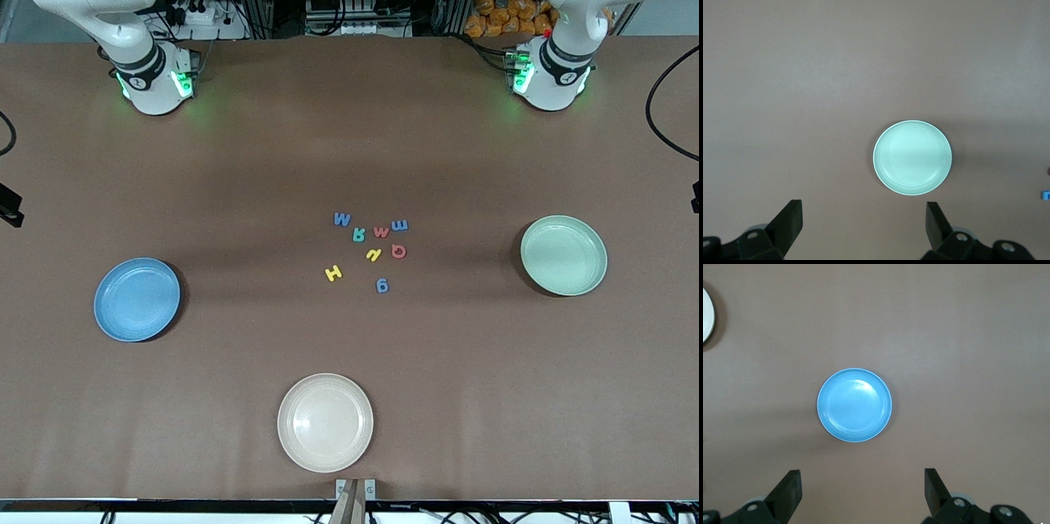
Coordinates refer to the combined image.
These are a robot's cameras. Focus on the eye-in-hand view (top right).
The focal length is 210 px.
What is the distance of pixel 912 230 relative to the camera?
59.8 cm

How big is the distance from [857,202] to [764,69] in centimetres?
44.0

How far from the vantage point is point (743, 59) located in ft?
1.795

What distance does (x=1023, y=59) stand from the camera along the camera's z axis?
0.507 metres

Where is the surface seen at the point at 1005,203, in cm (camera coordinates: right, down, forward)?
(34.8, 19.3, 56.8)

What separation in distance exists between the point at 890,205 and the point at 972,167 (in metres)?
0.246

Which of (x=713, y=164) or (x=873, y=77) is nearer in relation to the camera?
(x=873, y=77)

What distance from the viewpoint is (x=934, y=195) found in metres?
0.577

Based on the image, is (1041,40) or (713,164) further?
(713,164)

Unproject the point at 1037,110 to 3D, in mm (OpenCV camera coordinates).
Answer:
(400, -54, 524)

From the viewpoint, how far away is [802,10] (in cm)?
51.9

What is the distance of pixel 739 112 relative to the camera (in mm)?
572

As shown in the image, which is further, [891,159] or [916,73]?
[891,159]

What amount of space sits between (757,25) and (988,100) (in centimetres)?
61.7

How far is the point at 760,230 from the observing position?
11.1cm

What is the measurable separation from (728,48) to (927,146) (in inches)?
22.88

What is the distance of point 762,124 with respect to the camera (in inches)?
22.58

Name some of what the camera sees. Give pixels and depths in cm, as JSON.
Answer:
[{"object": "green plate", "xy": [912, 157], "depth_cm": 55.8}]
